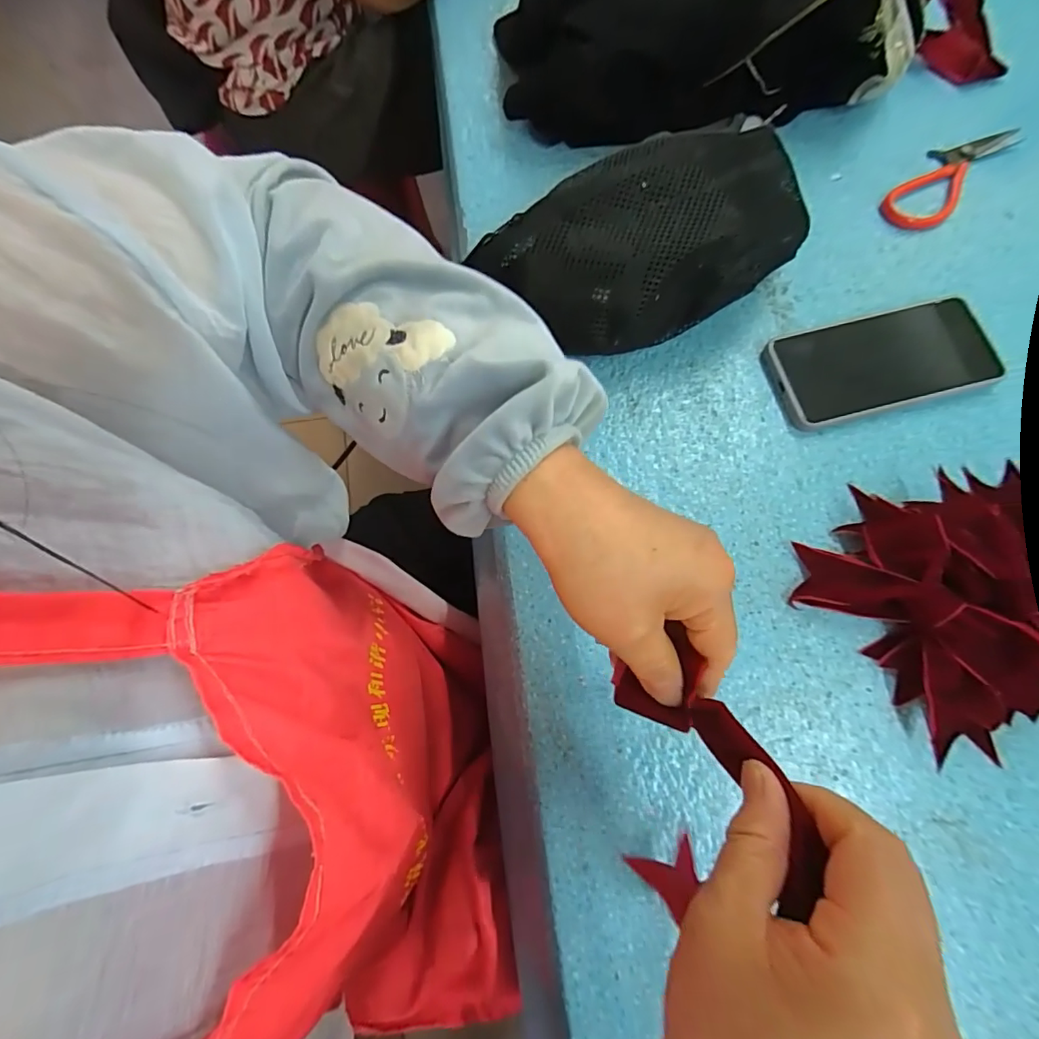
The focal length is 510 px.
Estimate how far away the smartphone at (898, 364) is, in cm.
39.1
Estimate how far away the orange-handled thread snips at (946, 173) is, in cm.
45.3
